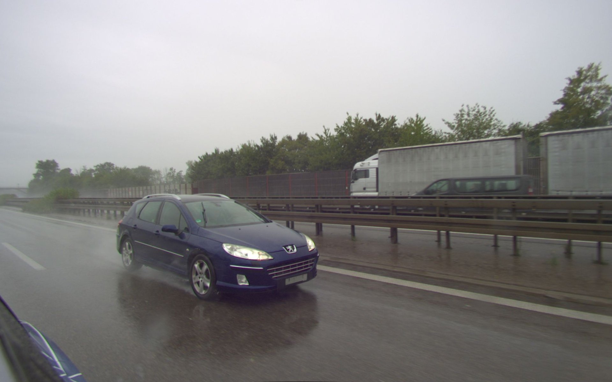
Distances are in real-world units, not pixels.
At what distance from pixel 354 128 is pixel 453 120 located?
374 inches

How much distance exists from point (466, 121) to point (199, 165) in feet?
132

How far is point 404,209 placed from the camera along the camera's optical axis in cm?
952

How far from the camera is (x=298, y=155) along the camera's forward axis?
40.7m

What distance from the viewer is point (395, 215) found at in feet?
26.2

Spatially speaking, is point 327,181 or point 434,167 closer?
point 434,167

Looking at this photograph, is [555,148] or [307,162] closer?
[555,148]

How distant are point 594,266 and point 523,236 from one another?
113 cm

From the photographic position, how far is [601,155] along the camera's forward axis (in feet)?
45.5

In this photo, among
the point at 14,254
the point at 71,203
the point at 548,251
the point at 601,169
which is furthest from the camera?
the point at 71,203

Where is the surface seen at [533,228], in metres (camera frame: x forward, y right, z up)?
(6.18, 4.50, -0.72)

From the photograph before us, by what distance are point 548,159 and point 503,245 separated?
1125cm

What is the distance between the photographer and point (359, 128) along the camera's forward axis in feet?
106

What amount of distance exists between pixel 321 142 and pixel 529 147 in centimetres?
2282

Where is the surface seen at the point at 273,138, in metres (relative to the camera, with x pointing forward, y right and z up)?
(43.99, -3.77, 6.95)

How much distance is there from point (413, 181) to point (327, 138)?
18.4m

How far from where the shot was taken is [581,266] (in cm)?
571

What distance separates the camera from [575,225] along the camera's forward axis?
5.71 m

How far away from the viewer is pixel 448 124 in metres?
29.1

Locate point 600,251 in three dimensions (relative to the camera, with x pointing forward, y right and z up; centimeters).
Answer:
(574, 540, -109)

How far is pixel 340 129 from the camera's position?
36877 millimetres

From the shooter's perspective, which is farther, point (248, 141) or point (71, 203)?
point (248, 141)

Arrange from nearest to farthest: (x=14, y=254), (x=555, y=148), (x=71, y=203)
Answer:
(x=14, y=254) < (x=555, y=148) < (x=71, y=203)
